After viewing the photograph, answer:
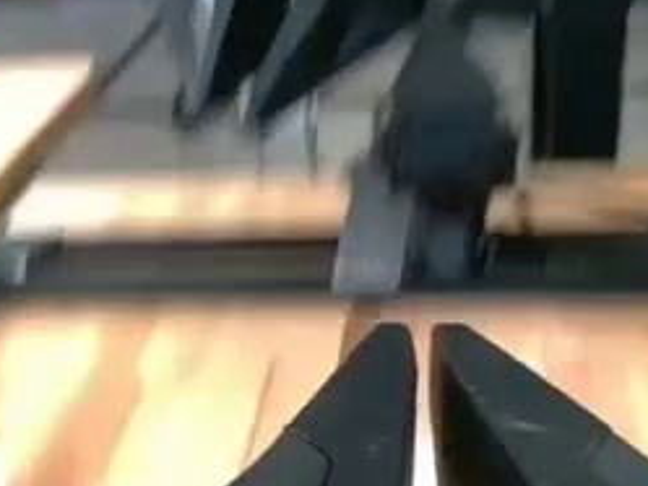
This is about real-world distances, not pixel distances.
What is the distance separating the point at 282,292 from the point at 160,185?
0.230 m

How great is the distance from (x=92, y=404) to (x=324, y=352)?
0.157 meters

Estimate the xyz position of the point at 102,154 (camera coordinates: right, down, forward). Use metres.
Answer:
(-0.671, -0.270, 2.571)

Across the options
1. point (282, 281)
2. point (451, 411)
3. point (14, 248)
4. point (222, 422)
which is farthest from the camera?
point (14, 248)

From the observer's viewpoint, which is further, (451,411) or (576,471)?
(451,411)

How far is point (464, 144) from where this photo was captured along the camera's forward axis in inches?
20.97

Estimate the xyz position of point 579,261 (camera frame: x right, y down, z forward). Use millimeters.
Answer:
(183, 13, 601)

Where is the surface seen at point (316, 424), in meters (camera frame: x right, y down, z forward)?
(-0.001, 0.016, 0.075)

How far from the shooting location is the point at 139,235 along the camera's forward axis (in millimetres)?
710

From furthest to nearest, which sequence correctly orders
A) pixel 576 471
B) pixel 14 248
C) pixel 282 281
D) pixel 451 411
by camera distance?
pixel 14 248
pixel 282 281
pixel 451 411
pixel 576 471

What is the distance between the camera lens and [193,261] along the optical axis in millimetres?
669

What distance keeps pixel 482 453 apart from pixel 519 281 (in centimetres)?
53.6

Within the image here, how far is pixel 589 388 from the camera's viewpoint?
0.524 metres

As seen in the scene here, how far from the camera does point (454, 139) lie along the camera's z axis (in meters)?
0.532

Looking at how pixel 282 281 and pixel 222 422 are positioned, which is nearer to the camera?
pixel 222 422

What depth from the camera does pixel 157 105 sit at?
9.305 ft

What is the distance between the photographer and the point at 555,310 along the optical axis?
590mm

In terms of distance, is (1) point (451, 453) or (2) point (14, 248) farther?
(2) point (14, 248)

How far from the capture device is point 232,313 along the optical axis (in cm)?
63.2

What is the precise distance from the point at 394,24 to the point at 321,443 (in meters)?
0.295

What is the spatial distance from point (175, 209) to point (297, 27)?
46.1 centimetres

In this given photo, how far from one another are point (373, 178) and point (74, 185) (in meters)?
0.314

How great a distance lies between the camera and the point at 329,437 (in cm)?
7.2
